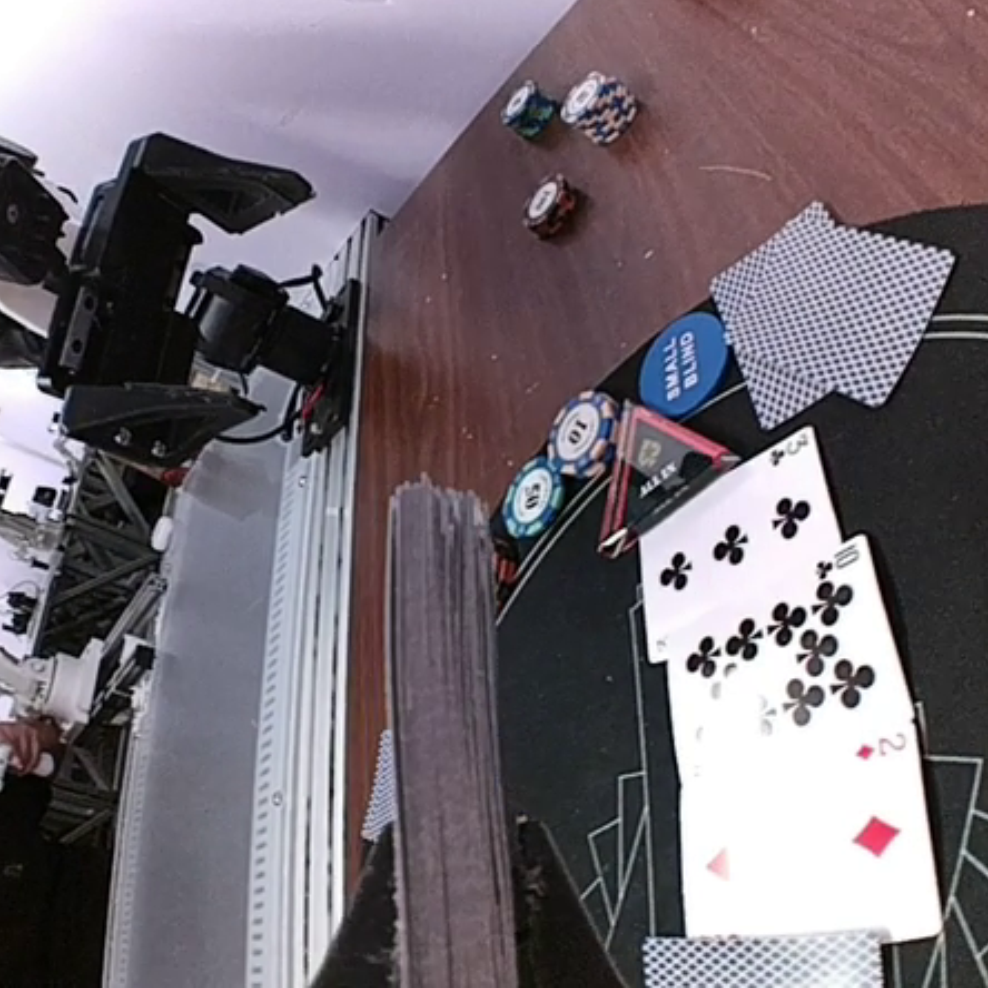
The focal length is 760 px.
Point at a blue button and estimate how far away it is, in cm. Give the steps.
Pixel: (684, 363)
Opposite edges: (660, 413), (709, 315)
Apparent span = sqrt((709 - 660)**2 + (413 - 315)**2) = 110 px
Physical span ~ 4.7 cm
Depth = focal length * physical span / apparent span = 760 * 4.7 / 110 = 32.5 cm
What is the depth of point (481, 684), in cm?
8.6
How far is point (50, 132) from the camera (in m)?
0.72
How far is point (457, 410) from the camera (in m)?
0.47
